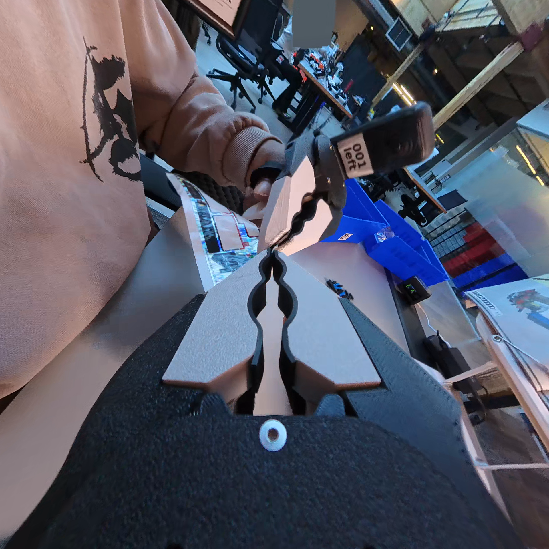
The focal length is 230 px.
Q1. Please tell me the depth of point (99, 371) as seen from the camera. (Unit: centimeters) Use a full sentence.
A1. In camera coordinates, point (99, 371) has a depth of 20.0 centimeters.

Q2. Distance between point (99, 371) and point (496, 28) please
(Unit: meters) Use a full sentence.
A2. A string stretched from point (99, 371) to point (496, 28) would measure 7.332 meters.

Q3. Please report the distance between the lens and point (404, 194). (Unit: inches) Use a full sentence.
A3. From where the picture was taken, point (404, 194) is about 146.9 inches away.

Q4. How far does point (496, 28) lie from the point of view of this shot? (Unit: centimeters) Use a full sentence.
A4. From the lens, point (496, 28) is about 416.9 centimeters away.

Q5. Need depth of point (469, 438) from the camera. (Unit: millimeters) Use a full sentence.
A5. In camera coordinates, point (469, 438) has a depth of 480 millimeters.

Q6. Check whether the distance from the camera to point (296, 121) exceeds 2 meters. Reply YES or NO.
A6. YES

